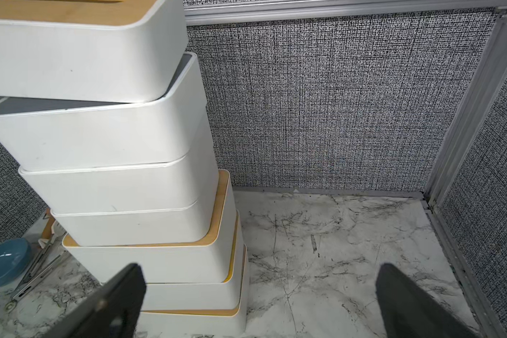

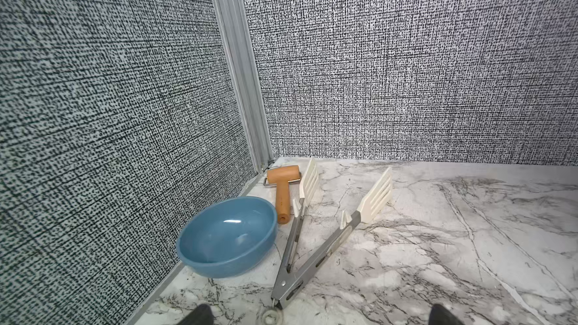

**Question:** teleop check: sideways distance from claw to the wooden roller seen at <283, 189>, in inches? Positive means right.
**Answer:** -2.1

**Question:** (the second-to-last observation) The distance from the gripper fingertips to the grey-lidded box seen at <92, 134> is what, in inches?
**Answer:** 8.1

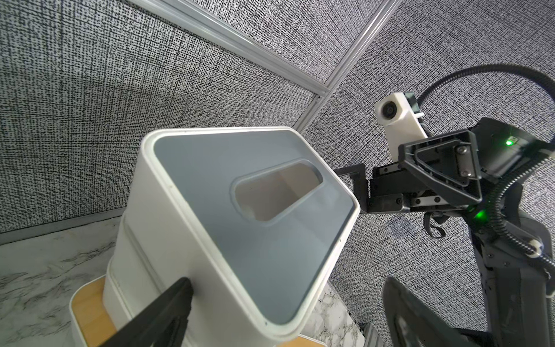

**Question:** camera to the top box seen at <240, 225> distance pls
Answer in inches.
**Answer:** 4.3

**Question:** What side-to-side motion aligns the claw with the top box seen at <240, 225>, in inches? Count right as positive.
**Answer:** -1.0

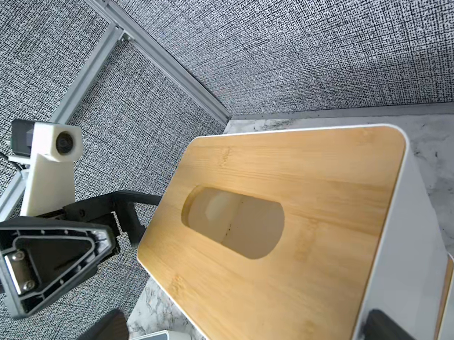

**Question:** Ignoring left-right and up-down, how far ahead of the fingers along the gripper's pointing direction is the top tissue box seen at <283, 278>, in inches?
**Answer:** 1.1

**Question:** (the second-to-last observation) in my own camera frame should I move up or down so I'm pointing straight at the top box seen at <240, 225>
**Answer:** up

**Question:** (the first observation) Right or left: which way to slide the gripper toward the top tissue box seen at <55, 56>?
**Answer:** left

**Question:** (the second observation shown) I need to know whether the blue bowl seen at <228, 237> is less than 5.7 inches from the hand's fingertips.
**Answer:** no

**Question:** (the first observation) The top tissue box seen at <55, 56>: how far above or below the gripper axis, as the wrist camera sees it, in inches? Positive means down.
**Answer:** -2.4

